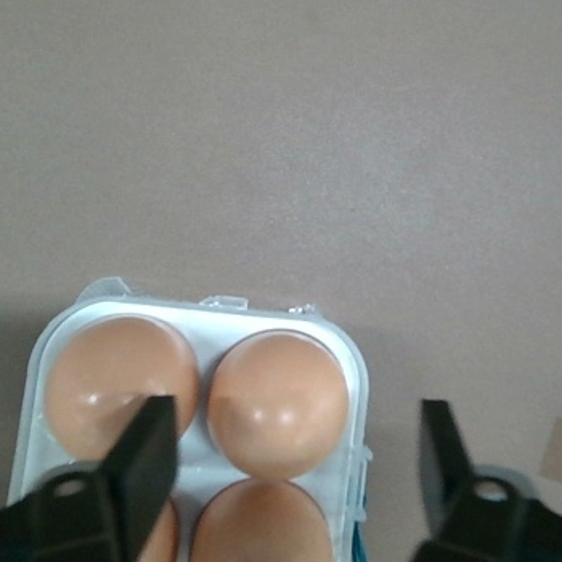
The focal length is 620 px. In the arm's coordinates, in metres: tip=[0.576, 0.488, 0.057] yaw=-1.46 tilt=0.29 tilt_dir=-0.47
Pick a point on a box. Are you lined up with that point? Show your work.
Box: pixel (68, 346)
Going straight down, the gripper lands at: (300, 424)
Error right in the picture ~ -0.065 m
Error up in the picture ~ 0.020 m
Picture right, in the arm's axes = (cos(yaw), sin(yaw)) = (cos(-1.46), sin(-1.46)) = (0.111, -0.994)
Picture up, in the arm's axes = (-sin(yaw), cos(yaw)) = (0.994, 0.111)
Move = error right * picture right + error up * picture up = -0.065 * (0.111, -0.994) + 0.020 * (0.994, 0.111) = (0.013, 0.067) m
New position = tip + move = (0.576, 0.488) + (0.013, 0.067) = (0.589, 0.555) m
Length of the move = sqrt(0.013**2 + 0.067**2) = 0.068 m
Lined up (within 0.02 m)? 0.068 >= 0.02, so no
